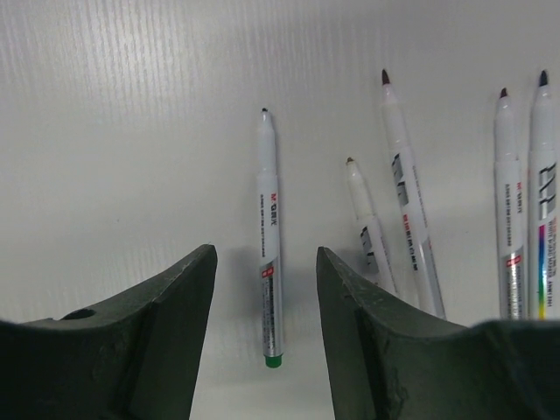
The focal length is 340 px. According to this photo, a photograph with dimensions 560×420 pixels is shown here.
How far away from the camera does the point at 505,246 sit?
0.553 ft

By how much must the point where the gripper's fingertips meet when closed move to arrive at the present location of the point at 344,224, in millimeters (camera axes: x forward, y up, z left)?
(21, 13, -31)

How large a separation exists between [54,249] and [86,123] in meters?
0.066

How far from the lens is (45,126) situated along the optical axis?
161mm

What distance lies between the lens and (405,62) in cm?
15.6

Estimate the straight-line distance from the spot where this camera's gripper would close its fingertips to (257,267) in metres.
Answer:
0.029

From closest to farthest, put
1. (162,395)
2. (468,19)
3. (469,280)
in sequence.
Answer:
1. (162,395)
2. (468,19)
3. (469,280)

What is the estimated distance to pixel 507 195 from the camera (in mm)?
164

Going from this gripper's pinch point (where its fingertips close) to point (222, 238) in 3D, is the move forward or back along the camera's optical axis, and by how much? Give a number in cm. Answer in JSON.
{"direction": "forward", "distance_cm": 2.2}

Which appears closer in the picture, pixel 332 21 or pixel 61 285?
pixel 332 21

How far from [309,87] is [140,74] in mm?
78

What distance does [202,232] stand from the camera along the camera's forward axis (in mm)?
171

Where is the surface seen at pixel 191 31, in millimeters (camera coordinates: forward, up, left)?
(153, 82, 40)

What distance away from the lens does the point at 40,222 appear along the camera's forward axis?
0.558 feet

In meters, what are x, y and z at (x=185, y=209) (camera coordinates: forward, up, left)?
(0.169, 0.001, 0.046)

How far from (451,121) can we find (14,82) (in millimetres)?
205

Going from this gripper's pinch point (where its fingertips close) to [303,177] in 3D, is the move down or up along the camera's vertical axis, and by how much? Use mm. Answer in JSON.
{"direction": "up", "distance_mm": 36}

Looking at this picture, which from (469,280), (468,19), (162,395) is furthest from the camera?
(469,280)

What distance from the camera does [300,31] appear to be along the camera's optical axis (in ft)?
0.503

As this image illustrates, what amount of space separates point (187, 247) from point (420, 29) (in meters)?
0.150

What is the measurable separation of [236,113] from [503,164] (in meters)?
0.129

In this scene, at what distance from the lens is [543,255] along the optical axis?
0.167 m

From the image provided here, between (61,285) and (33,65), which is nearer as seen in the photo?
(33,65)

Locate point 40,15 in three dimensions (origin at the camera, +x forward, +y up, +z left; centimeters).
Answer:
(15.2, 8.9, 10.7)

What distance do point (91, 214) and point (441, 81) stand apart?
180mm

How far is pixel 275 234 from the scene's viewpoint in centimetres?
16.8
